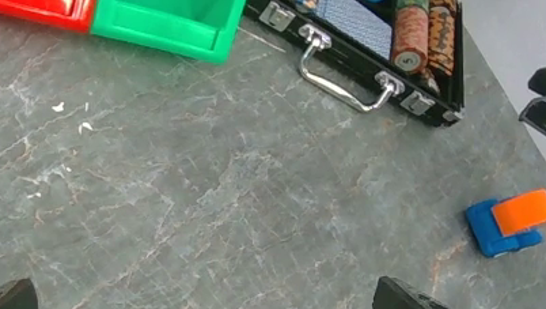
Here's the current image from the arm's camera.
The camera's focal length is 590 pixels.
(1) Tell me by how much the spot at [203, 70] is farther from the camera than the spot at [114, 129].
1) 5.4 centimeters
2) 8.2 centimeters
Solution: 2
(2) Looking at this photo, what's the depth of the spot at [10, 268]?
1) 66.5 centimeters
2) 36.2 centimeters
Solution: 2
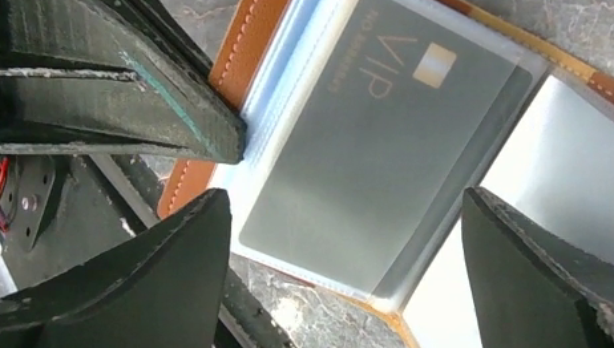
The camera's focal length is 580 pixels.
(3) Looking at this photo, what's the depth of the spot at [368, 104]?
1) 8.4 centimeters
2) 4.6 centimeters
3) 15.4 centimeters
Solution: 3
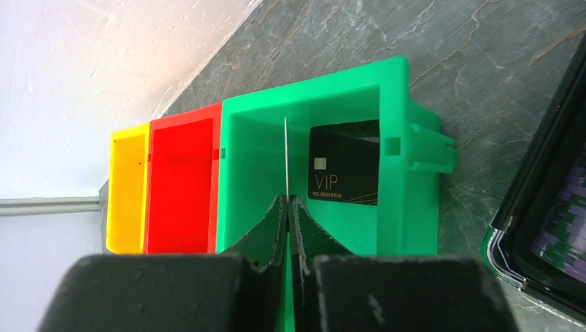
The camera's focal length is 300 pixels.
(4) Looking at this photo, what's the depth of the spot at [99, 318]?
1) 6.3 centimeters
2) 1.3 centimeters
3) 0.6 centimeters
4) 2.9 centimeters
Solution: 4
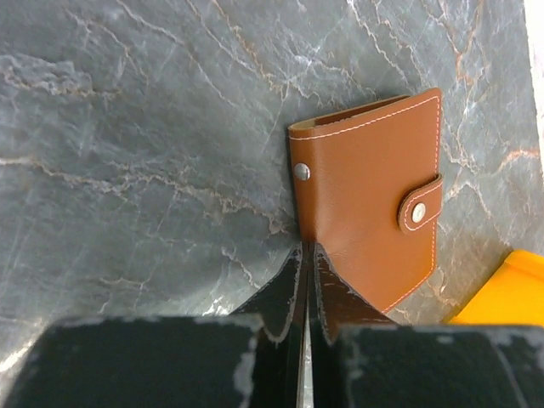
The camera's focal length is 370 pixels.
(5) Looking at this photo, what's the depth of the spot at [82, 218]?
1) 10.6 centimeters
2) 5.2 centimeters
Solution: 1
